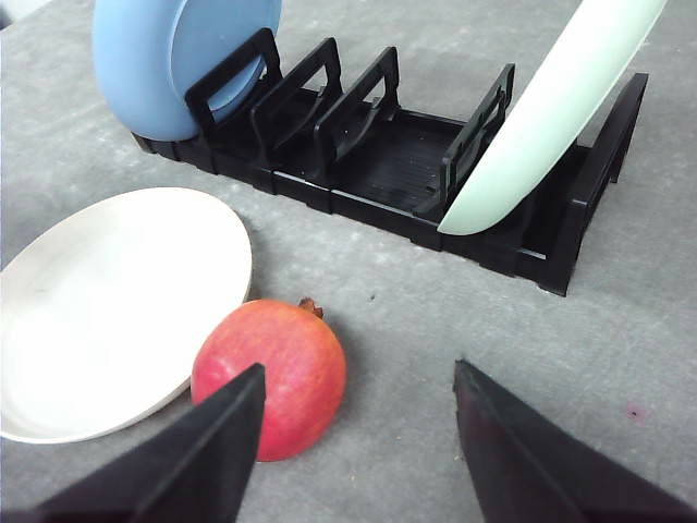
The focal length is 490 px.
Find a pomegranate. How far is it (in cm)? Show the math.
Location: (277, 335)
Opposite edges: (221, 324), (330, 418)
Size in the image = √((330 − 221)² + (418 − 324)²) = 144 px
True size ≈ 7.2 cm
Distance from the camera = focal length × true size / size in the image = 490 × 7.2 / 144 = 24.5 cm
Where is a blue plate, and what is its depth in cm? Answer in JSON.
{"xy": [154, 46], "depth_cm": 32.7}
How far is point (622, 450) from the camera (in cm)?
24.1
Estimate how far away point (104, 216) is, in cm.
39.5
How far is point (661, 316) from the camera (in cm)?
28.0
